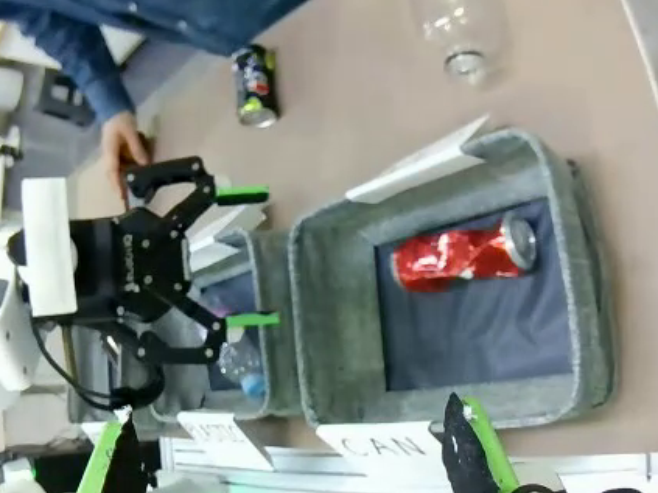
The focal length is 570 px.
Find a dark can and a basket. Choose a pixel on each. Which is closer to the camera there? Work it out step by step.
Dark can: pixel (255, 83), depth ≈ 74.3 cm
Basket: pixel (579, 294), depth ≈ 36.7 cm
Depths: 36.7 < 74.3
Closer: basket
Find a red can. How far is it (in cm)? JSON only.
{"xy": [464, 251], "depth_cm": 48.3}
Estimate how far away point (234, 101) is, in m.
0.84
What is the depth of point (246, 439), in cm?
66.5
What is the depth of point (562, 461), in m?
0.51
